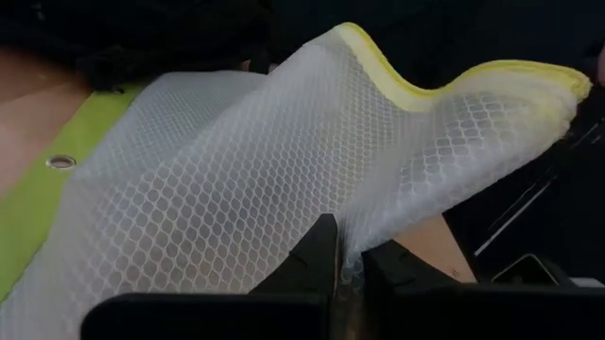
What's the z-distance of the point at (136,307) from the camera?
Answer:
3.4 cm
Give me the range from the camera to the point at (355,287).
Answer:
8.0 cm
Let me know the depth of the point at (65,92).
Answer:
22.8 cm
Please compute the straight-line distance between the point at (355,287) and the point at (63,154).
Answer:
18.3 cm
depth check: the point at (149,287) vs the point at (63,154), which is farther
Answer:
the point at (63,154)
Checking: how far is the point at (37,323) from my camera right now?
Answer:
10.6 cm
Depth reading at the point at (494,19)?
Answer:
52.5 cm
